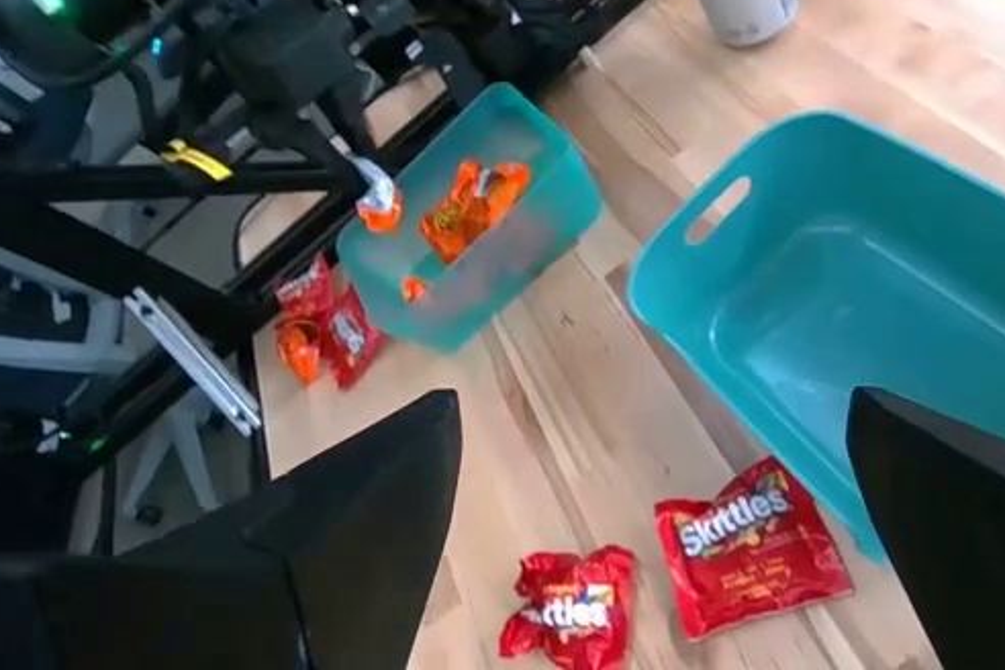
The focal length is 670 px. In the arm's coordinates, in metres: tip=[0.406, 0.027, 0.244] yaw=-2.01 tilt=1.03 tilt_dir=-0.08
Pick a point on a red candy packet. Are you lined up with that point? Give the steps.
Red candy packet: pixel (754, 564)
Spot straight below the gripper: (905, 609)
Offset right in the image ≈ -0.063 m
Offset up in the image ≈ 0.023 m
Image right, in the arm's axes = (cos(yaw), sin(yaw)) = (cos(-2.01), sin(-2.01)) = (-0.425, -0.905)
Image up, in the arm's axes = (-sin(yaw), cos(yaw)) = (0.905, -0.425)
Move = offset right * image right + offset up * image up = -0.063 * (-0.425, -0.905) + 0.023 * (0.905, -0.425) = (0.048, 0.047) m
Target = tip + move = (0.406, 0.027) + (0.048, 0.047) = (0.454, 0.074) m
Distance to move = sqrt(0.048^2 + 0.047^2) = 0.067 m
Lined up (within 0.02 m)? 0.067 >= 0.02, so no
